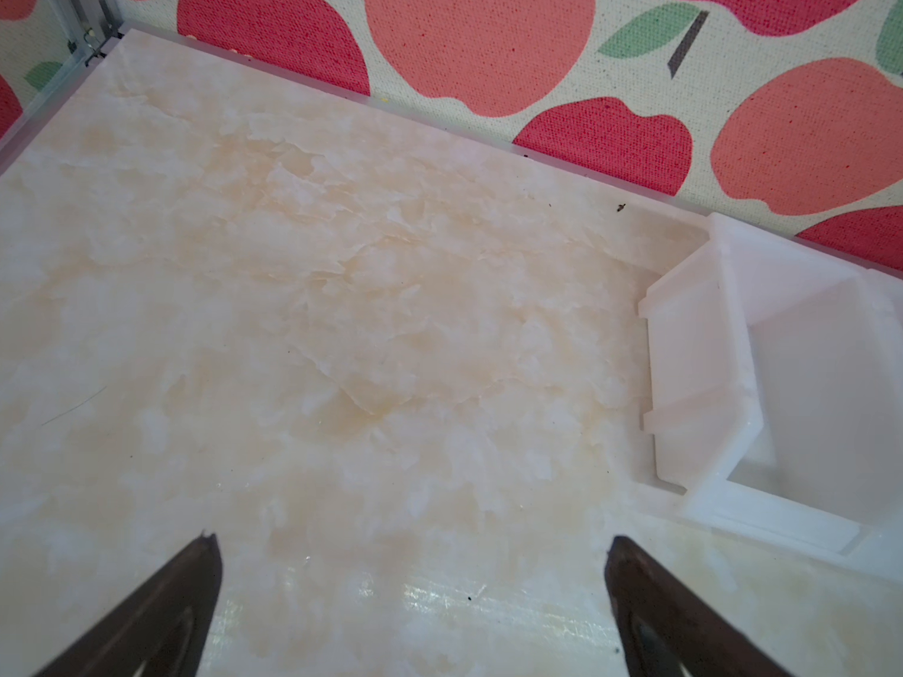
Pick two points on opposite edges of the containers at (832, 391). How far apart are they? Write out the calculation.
True size ≈ 19.8 cm
Edges: (785, 547), (869, 269)
Size in the image = √((869 − 785)² + (547 − 269)²) = 290 px
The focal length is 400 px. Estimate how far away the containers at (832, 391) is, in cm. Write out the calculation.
Distance = focal length × true size / size in the image = 400 × 19.8 / 290 = 27.3 cm
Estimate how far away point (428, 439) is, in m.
0.247
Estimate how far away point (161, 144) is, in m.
0.299
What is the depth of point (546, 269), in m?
0.325
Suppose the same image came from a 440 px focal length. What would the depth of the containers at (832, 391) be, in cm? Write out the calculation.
Distance = focal length × true size / size in the image = 440 × 19.8 / 290 = 30.0 cm
